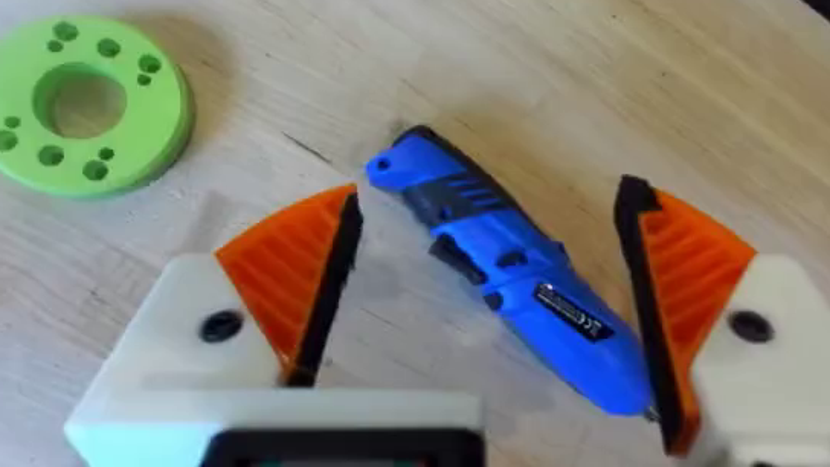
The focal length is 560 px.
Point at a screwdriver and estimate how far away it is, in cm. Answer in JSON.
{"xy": [505, 284], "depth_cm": 30.0}
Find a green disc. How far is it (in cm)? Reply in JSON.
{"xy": [84, 106], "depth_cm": 28.8}
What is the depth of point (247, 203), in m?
0.304
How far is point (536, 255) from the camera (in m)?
0.304
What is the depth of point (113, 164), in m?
0.271
